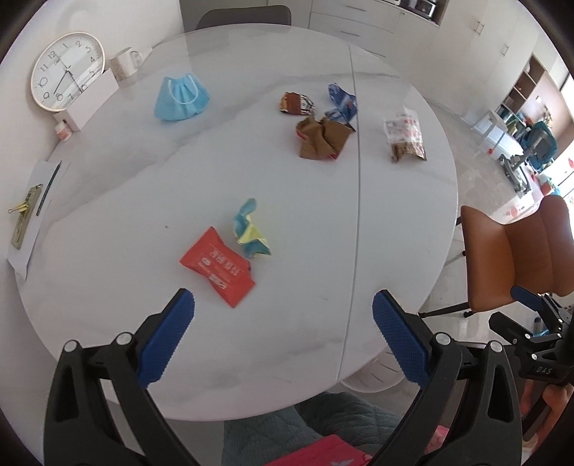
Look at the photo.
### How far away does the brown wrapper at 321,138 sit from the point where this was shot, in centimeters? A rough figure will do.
30 cm

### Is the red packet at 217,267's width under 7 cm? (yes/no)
yes

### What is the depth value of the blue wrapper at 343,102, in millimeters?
324 mm

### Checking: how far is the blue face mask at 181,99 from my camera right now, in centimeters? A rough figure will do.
31 cm

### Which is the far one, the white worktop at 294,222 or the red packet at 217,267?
the white worktop

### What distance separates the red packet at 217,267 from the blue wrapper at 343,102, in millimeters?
331 mm

